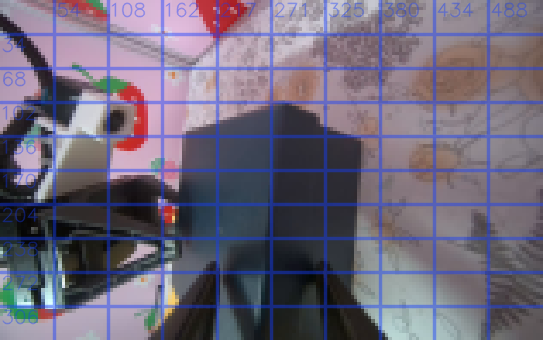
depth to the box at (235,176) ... 99 millimetres
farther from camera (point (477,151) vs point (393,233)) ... point (393,233)
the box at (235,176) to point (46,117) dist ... 152 millimetres
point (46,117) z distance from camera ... 137 millimetres
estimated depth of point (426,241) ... 94 millimetres
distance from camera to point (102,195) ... 156 millimetres
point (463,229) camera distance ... 84 millimetres
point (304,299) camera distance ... 85 millimetres
